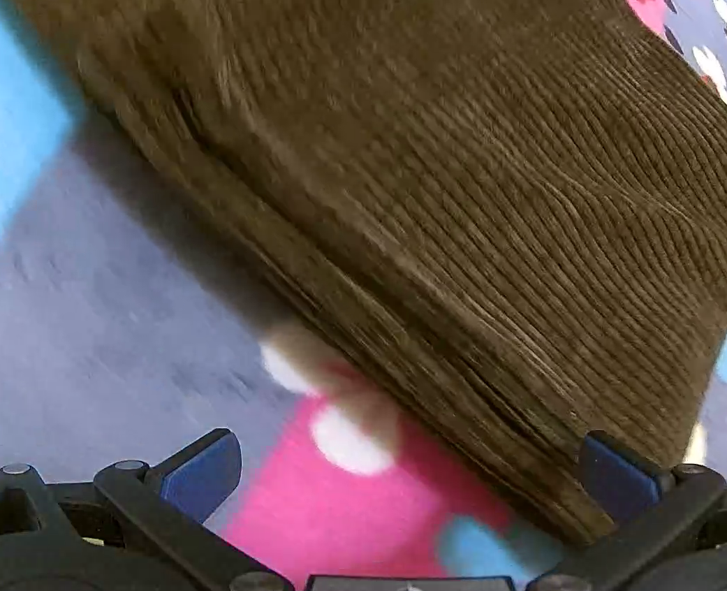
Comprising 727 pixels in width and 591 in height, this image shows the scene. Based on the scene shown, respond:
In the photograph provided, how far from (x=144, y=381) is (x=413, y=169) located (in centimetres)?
11.6

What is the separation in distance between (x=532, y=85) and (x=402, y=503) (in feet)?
0.589

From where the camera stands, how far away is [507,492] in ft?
0.613

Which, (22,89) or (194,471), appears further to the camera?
(22,89)

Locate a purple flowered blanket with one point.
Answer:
(79, 290)

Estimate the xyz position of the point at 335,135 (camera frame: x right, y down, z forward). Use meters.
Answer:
(-0.010, -0.055, 0.175)

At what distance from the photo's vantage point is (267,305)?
0.170 m

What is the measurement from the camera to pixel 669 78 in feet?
0.719

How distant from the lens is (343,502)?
172 mm

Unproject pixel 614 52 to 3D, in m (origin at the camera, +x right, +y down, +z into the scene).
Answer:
(0.122, -0.123, 0.217)

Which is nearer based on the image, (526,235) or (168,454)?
(168,454)

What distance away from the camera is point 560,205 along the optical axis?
0.199 metres

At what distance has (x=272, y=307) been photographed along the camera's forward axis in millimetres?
171

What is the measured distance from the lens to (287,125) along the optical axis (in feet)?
0.554

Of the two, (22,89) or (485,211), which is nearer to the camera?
(22,89)

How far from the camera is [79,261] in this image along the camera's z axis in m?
0.145

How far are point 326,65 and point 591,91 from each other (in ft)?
0.402

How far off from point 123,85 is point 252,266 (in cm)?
7.5
